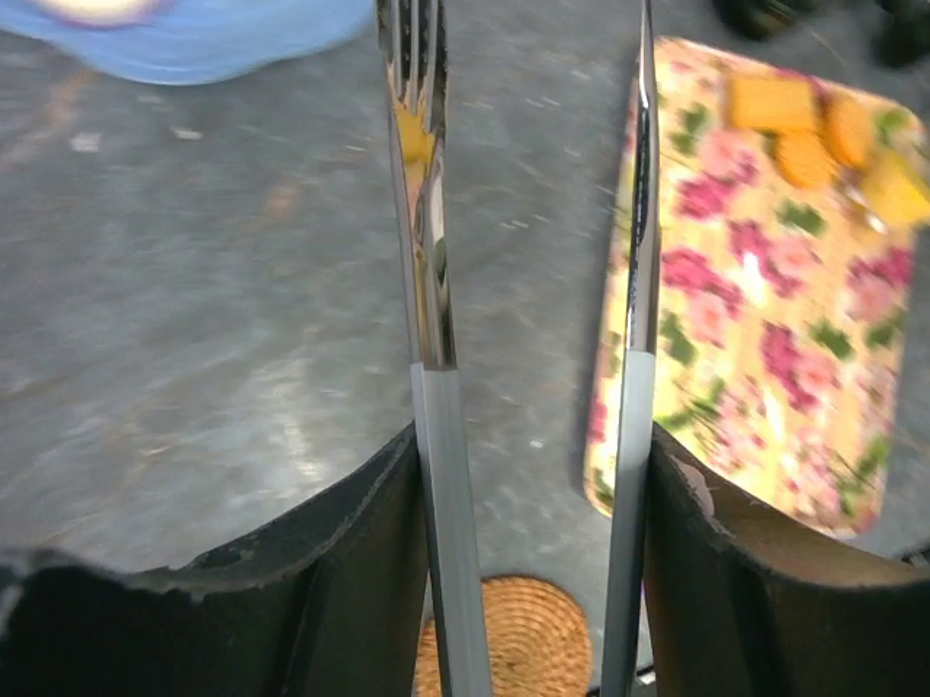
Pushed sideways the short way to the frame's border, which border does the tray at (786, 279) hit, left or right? Right
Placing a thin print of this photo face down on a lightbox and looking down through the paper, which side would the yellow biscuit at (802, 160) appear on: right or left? Left
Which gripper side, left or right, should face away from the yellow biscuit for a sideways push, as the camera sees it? Left
